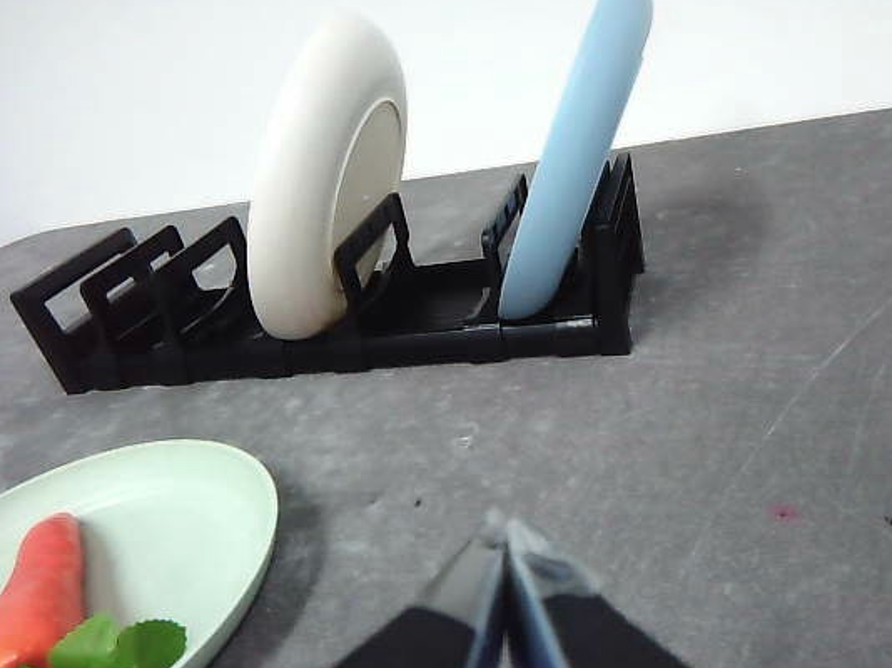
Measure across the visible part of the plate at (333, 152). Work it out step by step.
Real span ≈ 18.0 cm
Edges: (273, 334), (375, 29)
Apparent span = √((375 − 273)² + (334 − 29)²) = 322 px
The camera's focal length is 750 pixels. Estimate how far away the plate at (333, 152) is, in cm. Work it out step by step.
Depth = focal length × real span / apparent span = 750 × 18.0 / 322 = 41.9 cm
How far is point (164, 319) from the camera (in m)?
0.492
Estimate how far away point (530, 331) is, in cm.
43.1
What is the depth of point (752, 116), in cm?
69.4
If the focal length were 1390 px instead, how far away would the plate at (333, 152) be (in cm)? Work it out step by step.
Depth = focal length × real span / apparent span = 1390 × 18.0 / 322 = 77.7 cm
